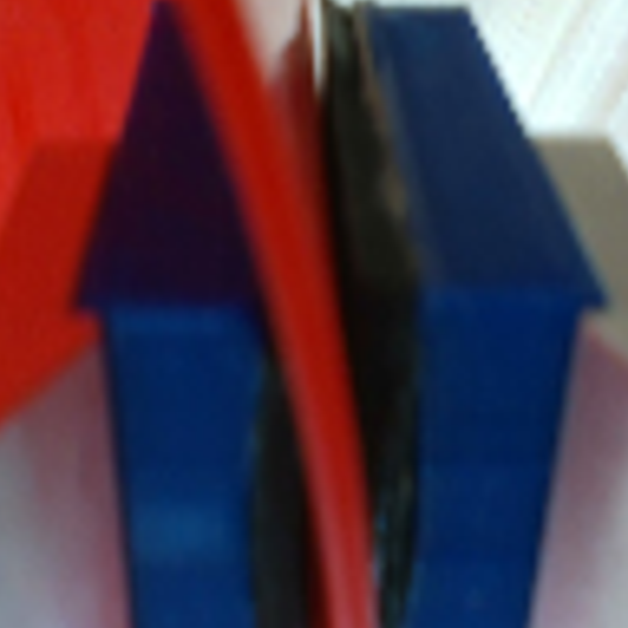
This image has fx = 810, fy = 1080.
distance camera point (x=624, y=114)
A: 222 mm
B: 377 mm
B

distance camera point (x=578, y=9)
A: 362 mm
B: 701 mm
A

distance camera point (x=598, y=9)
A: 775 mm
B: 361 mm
B

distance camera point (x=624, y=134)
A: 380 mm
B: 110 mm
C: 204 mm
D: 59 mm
A

